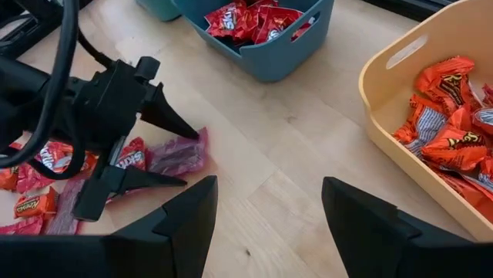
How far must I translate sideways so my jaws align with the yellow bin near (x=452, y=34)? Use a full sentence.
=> The TCP must translate sideways to align with the yellow bin, by 7.0 in to the right.
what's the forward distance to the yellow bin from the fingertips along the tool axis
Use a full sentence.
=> Measured along the approach axis, the fingertips are short of the yellow bin by 6.0 in.
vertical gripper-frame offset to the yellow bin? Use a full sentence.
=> For the arm to point straight at the yellow bin, its up/down shift in the gripper's own frame is 2.6 in up.
